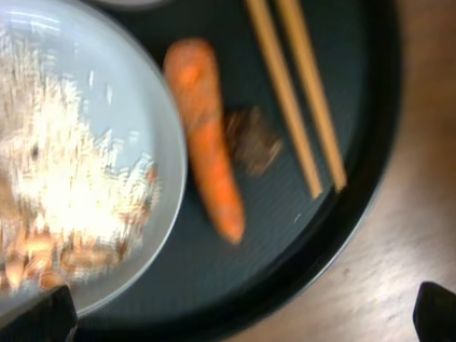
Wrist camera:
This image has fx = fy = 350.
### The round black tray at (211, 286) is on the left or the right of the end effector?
left

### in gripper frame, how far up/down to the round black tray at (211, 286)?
4.1 inches down

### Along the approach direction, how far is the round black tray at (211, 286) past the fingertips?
4.6 inches

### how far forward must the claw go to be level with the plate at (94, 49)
5.9 inches

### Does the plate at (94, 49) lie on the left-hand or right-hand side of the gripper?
left

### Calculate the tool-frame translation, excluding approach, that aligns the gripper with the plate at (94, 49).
3.6 inches left, 2.0 inches up

